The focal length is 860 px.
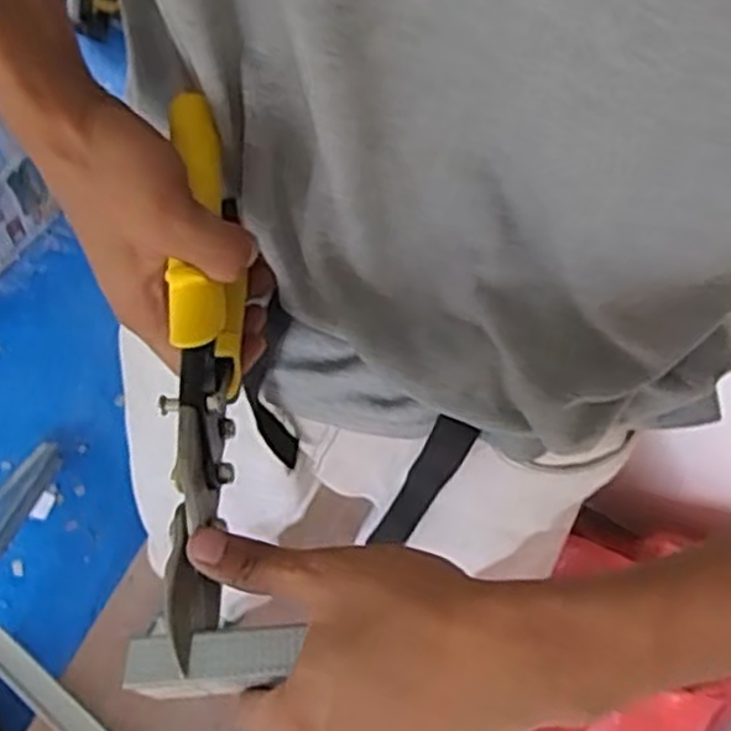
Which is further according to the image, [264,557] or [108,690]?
[108,690]

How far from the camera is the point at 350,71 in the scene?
0.309 m

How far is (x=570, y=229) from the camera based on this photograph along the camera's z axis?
13.40 inches

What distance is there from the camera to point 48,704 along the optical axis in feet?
4.139

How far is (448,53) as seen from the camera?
30.4 centimetres

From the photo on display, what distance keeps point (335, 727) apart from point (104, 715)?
108.3 centimetres

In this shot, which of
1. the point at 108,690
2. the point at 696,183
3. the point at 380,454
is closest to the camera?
the point at 696,183

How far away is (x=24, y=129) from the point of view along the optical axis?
0.346 meters

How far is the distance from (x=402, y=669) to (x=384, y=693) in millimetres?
12

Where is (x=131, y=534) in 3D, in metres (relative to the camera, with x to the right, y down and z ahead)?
(-0.589, 0.428, 2.102)

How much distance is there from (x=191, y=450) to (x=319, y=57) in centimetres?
15.3

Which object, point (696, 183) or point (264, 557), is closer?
point (696, 183)

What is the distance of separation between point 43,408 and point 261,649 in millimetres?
2192

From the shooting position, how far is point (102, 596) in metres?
2.051

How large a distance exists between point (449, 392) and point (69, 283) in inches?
91.41

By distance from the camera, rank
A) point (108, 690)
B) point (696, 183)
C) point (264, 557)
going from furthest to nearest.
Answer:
point (108, 690)
point (264, 557)
point (696, 183)

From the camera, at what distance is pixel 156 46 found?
41.6 centimetres

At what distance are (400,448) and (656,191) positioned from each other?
0.239 metres

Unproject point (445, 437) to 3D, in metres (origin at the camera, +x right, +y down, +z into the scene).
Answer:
(0.041, 0.039, 0.455)

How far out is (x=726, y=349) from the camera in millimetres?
424

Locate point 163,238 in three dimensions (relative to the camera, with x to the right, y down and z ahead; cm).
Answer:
(-8.0, -4.9, 34.1)

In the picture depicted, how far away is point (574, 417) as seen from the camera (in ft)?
1.356

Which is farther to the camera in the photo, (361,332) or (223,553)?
(361,332)
